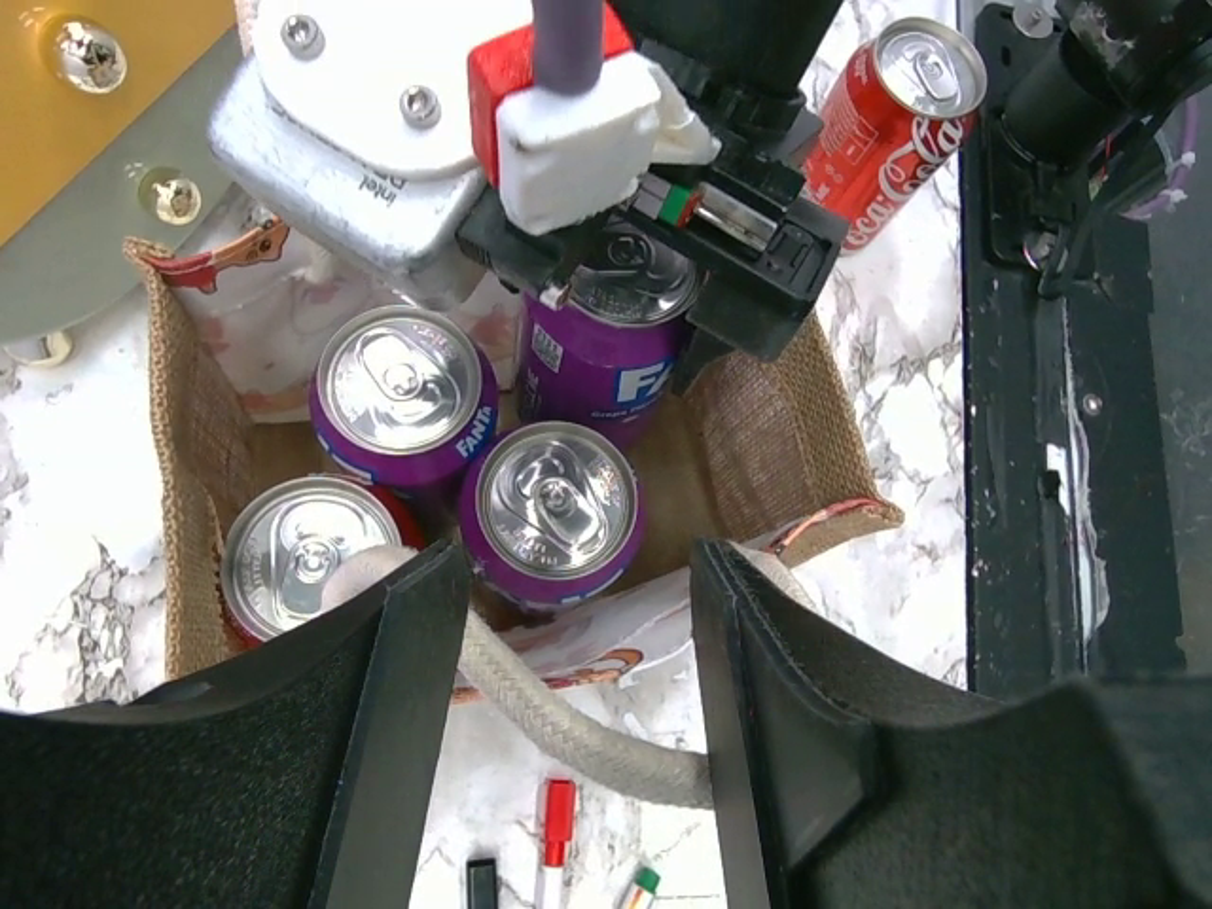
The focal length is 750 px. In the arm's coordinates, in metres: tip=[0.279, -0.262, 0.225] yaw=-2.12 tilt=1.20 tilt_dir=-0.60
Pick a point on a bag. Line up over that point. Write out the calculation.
Bag: at (754, 459)
Going straight down, the gripper lands at: (540, 629)
Gap right in the image ≈ 0.077 m
Gap up in the image ≈ 0.060 m
Image right, in the arm's axes = (cos(yaw), sin(yaw)) = (cos(-2.12), sin(-2.12)) = (-0.522, -0.853)
Image up, in the arm's axes = (-sin(yaw), cos(yaw)) = (0.853, -0.522)
Move = gap right × image right + gap up × image up = 0.077 × (-0.522, -0.853) + 0.060 × (0.853, -0.522) = (0.011, -0.097) m
Target = tip + move = (0.279, -0.262) + (0.011, -0.097) = (0.290, -0.359) m
Distance to move = √(0.011² + (-0.097)²) = 0.098 m
Lined up already (within 0.02 m)? 0.098 ≥ 0.02, so no
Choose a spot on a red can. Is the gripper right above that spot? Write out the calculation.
Red can: at (898, 114)
Going straight down, the gripper lands at: (540, 629)
Gap right in the image ≈ 0.147 m
Gap up in the image ≈ 0.217 m
Image right, in the arm's axes = (cos(yaw), sin(yaw)) = (cos(-2.12), sin(-2.12)) = (-0.522, -0.853)
Image up, in the arm's axes = (-sin(yaw), cos(yaw)) = (0.853, -0.522)
Move = gap right × image right + gap up × image up = 0.147 × (-0.522, -0.853) + 0.217 × (0.853, -0.522) = (0.108, -0.239) m
Target = tip + move = (0.279, -0.262) + (0.108, -0.239) = (0.387, -0.501) m
Distance to move = √(0.108² + (-0.239)²) = 0.262 m
Lined up (within 0.02 m)? 0.262 ≥ 0.02, so no
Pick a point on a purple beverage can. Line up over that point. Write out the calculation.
Purple beverage can: at (550, 502)
Going straight down, the gripper lands at: (540, 629)
Gap right in the image ≈ 0.000 m
Gap up in the image ≈ 0.036 m
Image right, in the arm's axes = (cos(yaw), sin(yaw)) = (cos(-2.12), sin(-2.12)) = (-0.522, -0.853)
Image up, in the arm's axes = (-sin(yaw), cos(yaw)) = (0.853, -0.522)
Move = gap right × image right + gap up × image up = 0.000 × (-0.522, -0.853) + 0.036 × (0.853, -0.522) = (0.031, -0.019) m
Target = tip + move = (0.279, -0.262) + (0.031, -0.019) = (0.310, -0.281) m
Distance to move = √(0.031² + (-0.019)²) = 0.036 m
Lined up already (within 0.02 m)? 0.036 ≥ 0.02, so no
